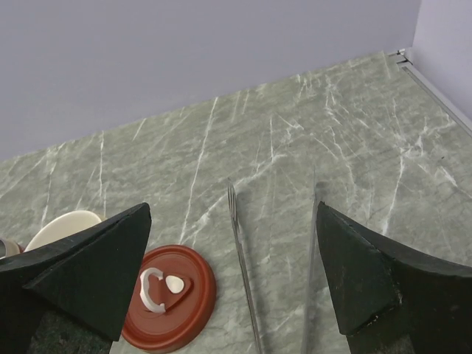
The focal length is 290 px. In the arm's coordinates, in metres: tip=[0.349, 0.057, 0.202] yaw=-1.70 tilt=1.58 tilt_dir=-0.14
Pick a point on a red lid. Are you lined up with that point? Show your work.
Red lid: at (155, 332)
Spot straight below the gripper: (285, 315)
Error right in the image: about -0.133 m
Error up in the image: about -0.013 m
Image right, in the arm's axes = (cos(yaw), sin(yaw)) = (cos(-1.70), sin(-1.70)) = (-0.129, -0.992)
Image up, in the arm's axes = (-sin(yaw), cos(yaw)) = (0.992, -0.129)
Move = error right * image right + error up * image up = -0.133 * (-0.129, -0.992) + (-0.013) * (0.992, -0.129) = (0.004, 0.134) m
Target = tip + move = (0.349, 0.057) + (0.004, 0.134) = (0.353, 0.191) m
Length of the move = sqrt(0.004^2 + 0.134^2) = 0.134 m
Lined up (within 0.02 m)? 0.134 >= 0.02, so no
